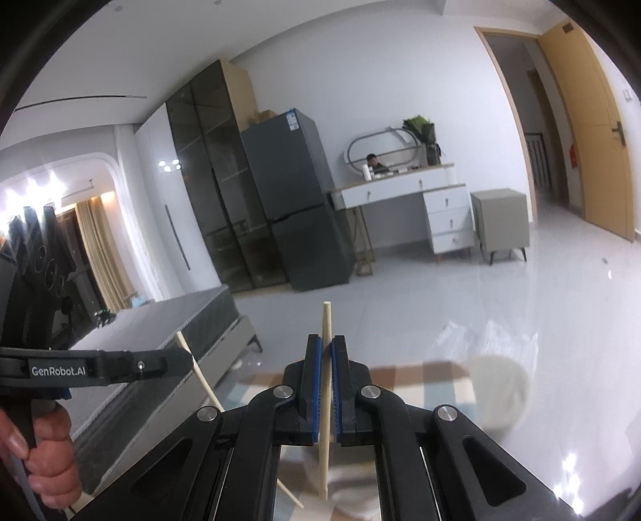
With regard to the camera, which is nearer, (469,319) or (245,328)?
(469,319)

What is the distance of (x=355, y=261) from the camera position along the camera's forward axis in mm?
2217

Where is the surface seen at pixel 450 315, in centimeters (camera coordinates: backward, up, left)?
(-117.5, -19.3, -64.7)

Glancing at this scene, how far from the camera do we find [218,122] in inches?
66.65

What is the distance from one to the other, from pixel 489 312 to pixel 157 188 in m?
3.146

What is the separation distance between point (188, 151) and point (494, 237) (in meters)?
2.665

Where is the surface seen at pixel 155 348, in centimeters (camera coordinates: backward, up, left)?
(-78.4, -27.5, 67.9)

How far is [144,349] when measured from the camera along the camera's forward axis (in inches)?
31.65

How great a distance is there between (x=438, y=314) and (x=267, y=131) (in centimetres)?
168.0

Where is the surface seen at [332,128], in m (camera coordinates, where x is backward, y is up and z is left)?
(-1.906, 1.335, -0.051)

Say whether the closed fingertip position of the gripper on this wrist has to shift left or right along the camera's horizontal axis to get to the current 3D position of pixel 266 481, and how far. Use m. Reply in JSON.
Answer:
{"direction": "left", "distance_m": 0.016}

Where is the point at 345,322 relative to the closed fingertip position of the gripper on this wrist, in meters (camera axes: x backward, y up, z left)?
(-1.324, -0.223, -0.112)

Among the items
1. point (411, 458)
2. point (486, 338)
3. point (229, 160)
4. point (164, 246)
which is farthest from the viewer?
point (164, 246)

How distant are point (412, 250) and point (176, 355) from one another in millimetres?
2260

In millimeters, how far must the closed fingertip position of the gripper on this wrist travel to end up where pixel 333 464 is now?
234

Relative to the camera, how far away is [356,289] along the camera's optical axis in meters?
1.811

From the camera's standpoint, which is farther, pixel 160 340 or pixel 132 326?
pixel 132 326

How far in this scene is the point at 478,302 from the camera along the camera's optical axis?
3.844 ft

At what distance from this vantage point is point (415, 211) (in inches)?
82.41

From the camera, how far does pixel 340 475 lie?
0.759ft

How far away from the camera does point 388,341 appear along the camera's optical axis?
3.807 feet

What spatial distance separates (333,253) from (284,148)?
87.0 centimetres

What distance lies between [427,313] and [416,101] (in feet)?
5.714

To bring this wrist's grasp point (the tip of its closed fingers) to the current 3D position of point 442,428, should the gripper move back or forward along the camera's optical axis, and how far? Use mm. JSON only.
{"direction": "back", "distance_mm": 70}

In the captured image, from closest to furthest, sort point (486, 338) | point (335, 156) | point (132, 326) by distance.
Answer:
point (486, 338)
point (132, 326)
point (335, 156)

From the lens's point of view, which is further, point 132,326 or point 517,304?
point 132,326

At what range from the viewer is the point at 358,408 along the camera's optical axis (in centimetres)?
7.6
